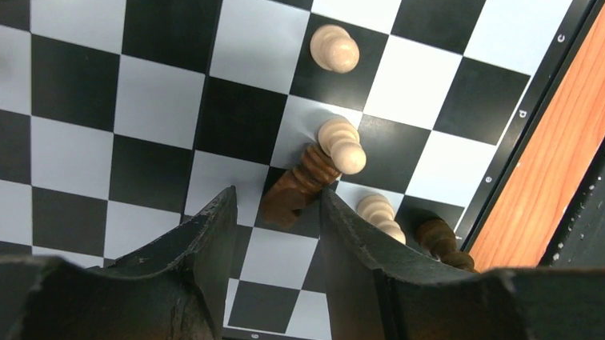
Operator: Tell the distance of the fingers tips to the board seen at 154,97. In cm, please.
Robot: 6.4
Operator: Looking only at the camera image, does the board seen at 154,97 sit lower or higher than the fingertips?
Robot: higher
